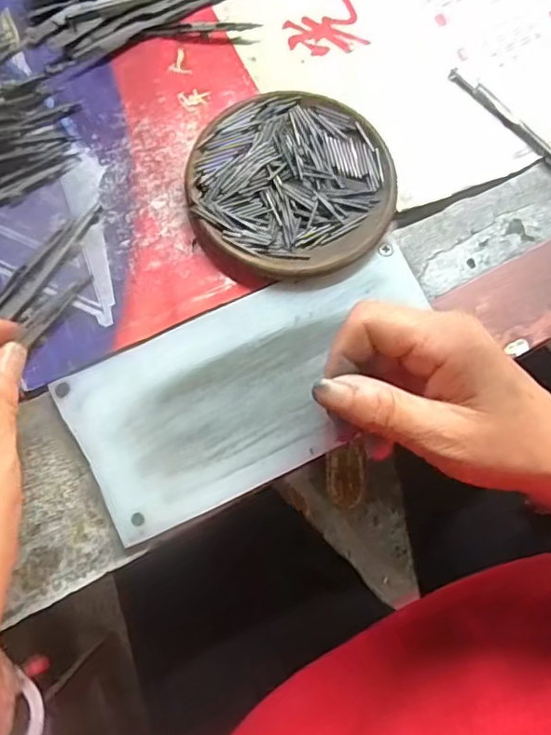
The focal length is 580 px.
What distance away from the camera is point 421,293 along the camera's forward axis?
0.316 metres

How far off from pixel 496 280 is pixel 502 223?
0.130 ft

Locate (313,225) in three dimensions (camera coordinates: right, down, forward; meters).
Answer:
(0.021, -0.079, 0.321)

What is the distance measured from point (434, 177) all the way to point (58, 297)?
8.76 inches

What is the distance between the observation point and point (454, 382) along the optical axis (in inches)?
9.24

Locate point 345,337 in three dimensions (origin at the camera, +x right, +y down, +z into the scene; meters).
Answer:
(0.030, -0.013, 0.246)

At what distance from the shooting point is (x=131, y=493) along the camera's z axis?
0.291 metres

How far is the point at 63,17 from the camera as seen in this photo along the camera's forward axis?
0.344 meters

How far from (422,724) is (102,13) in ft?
1.524

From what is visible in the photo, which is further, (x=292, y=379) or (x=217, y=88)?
(x=217, y=88)

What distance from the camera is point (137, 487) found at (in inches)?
11.48

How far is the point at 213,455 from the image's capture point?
29.9cm

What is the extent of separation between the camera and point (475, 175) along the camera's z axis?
0.337m

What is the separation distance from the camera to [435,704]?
35.8cm

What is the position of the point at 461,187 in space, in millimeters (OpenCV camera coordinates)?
(110, -106, 335)

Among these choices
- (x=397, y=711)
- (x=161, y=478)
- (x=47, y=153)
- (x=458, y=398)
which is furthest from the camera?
(x=397, y=711)

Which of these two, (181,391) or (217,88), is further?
(217,88)

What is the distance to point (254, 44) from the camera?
1.170 ft

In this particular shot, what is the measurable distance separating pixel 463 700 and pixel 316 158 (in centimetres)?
33.0

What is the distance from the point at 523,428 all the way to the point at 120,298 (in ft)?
0.704

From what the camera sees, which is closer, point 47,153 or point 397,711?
point 47,153

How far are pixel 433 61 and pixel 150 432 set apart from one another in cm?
28.4

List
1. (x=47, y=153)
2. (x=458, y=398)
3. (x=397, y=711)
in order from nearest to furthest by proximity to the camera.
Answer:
(x=458, y=398), (x=47, y=153), (x=397, y=711)
